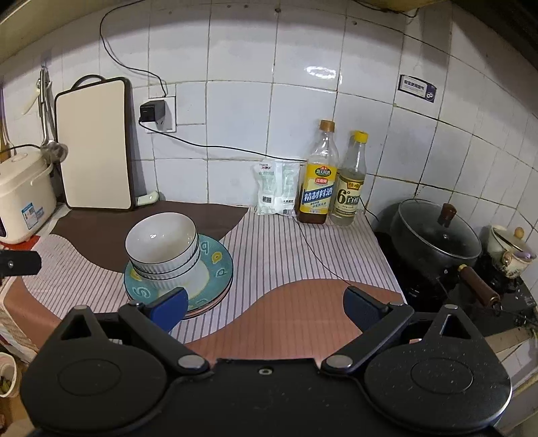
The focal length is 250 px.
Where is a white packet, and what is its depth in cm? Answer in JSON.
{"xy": [277, 179], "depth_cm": 61.8}
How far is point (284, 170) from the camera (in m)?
0.617
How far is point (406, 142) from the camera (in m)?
0.567
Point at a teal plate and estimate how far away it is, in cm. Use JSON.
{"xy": [212, 282], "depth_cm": 42.8}
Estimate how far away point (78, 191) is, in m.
0.584
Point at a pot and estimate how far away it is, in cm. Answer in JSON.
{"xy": [436, 241], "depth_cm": 45.1}
